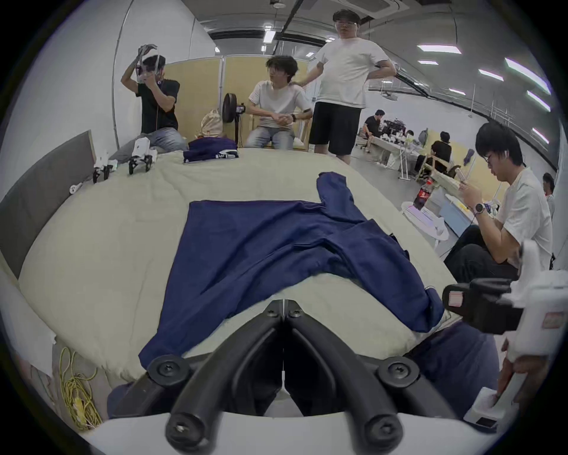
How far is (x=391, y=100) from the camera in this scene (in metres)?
5.051

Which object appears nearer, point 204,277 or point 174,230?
point 204,277

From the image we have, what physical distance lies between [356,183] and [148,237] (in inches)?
34.00

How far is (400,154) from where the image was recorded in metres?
2.615

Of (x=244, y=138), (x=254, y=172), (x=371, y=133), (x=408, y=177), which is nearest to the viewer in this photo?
(x=254, y=172)

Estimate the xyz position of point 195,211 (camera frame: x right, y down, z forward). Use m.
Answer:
(-0.254, -0.049, 0.437)

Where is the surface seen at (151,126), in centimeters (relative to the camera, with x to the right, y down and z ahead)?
(-109.8, -84.5, 93.0)

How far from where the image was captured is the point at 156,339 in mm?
180

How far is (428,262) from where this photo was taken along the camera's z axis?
0.393 m

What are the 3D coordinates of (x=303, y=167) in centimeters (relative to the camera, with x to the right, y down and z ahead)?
(10.0, -31.4, 82.8)

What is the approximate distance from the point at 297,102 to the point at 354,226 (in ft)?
4.424

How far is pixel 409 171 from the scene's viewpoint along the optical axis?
9.641ft

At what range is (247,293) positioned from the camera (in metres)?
0.278

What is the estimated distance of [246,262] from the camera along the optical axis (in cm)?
32.2

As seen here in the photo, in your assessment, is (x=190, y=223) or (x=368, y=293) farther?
(x=190, y=223)

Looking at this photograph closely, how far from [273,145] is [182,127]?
125.8 centimetres

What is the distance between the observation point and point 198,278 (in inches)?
11.05

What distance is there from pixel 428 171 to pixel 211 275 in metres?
4.158

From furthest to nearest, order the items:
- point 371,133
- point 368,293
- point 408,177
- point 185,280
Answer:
point 371,133
point 408,177
point 368,293
point 185,280

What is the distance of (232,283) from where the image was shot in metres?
0.271

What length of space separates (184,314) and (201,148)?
89.1 cm

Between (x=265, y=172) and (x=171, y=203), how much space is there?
412 millimetres

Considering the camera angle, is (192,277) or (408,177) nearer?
(192,277)
